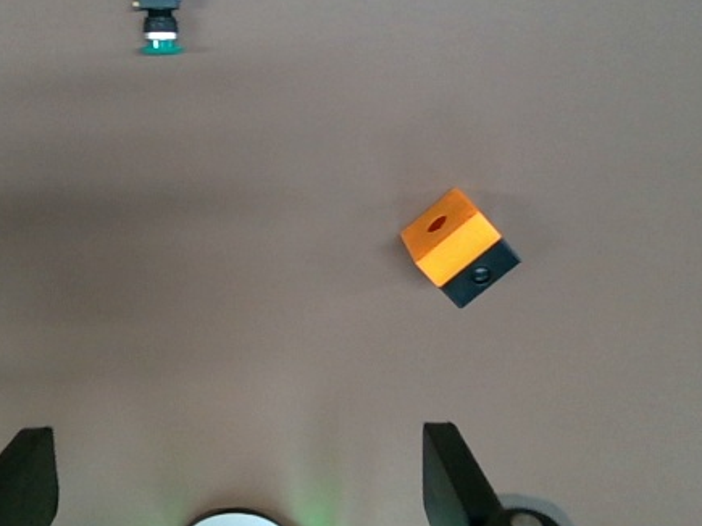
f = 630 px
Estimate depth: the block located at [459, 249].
548 mm
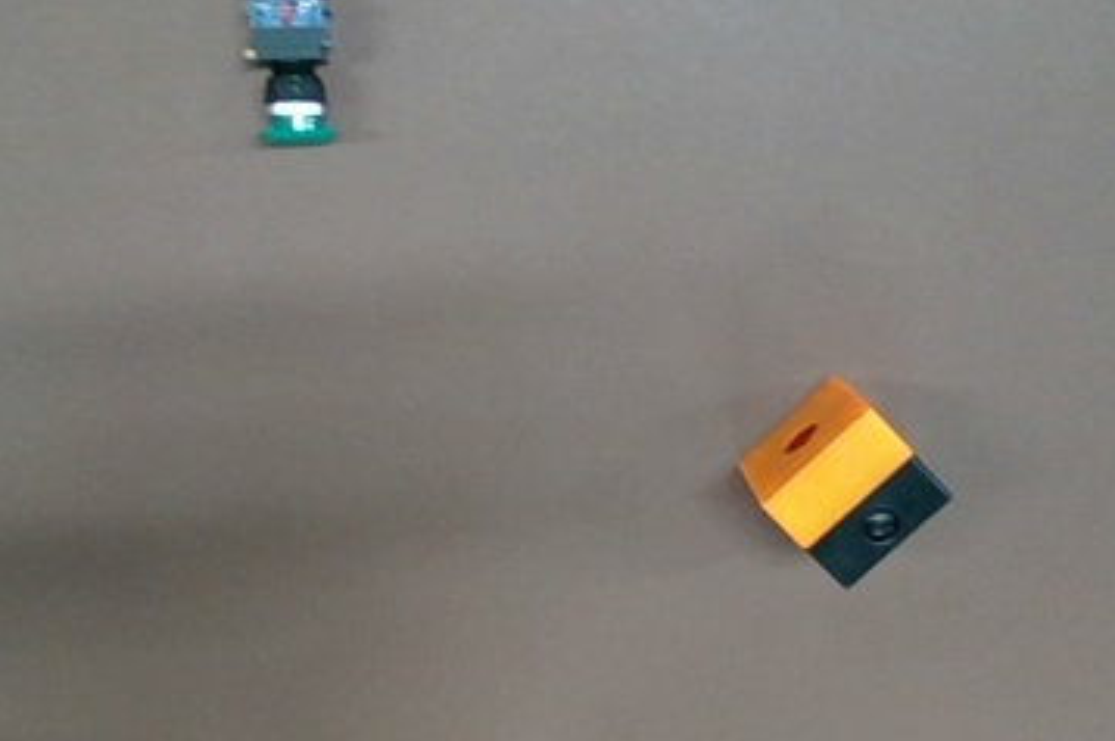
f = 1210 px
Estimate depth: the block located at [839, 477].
588 mm
